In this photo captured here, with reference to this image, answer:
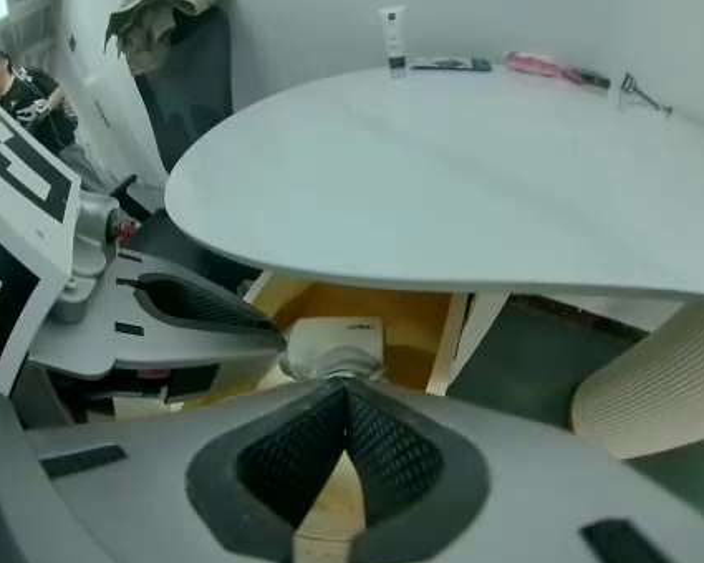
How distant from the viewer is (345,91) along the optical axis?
297 millimetres

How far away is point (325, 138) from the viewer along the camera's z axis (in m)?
0.19

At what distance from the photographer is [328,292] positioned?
1.192 feet

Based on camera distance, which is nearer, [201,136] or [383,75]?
[383,75]

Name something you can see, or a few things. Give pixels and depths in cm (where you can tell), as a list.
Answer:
- hair dryer (335, 335): 23.8 cm
- ribbed white seat (693, 370)
- drawer (409, 322): 31.5 cm

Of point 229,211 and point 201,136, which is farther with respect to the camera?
point 201,136

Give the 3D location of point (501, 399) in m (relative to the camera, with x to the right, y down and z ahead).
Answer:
(0.439, 0.358, 0.657)

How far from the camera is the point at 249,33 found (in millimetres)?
525

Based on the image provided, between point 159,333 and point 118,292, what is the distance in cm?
3.2

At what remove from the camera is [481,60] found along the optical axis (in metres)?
0.34

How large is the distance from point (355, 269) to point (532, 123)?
0.704 ft

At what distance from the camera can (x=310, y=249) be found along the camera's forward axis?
110mm

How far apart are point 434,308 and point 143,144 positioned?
235.7 cm

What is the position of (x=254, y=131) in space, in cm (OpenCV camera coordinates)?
(-11.0, -16.6, 24.0)

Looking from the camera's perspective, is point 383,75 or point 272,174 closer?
point 272,174

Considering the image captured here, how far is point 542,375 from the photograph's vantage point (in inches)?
26.22

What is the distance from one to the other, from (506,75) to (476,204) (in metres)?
0.39

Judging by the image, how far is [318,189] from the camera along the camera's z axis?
139mm
